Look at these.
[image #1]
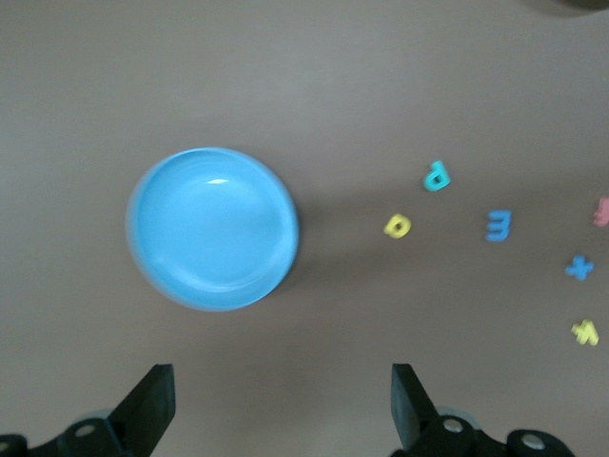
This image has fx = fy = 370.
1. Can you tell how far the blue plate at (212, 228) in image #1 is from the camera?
Approx. 453 mm
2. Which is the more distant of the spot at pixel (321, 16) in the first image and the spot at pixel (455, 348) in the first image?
The spot at pixel (455, 348) in the first image
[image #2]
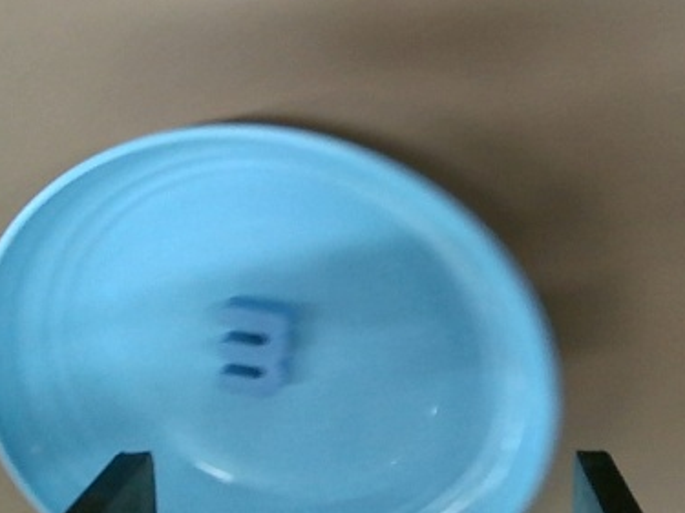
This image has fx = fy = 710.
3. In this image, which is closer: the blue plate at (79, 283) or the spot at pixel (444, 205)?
The spot at pixel (444, 205)
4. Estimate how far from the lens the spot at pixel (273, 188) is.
Approx. 229 mm
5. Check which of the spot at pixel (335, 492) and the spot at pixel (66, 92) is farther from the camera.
The spot at pixel (335, 492)
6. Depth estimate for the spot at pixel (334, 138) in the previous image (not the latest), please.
Approx. 432 mm
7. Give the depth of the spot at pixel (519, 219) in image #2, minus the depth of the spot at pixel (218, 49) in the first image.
-175 mm
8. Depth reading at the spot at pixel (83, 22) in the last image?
Approx. 224 mm
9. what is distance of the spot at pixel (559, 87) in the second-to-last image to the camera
Approx. 415 mm
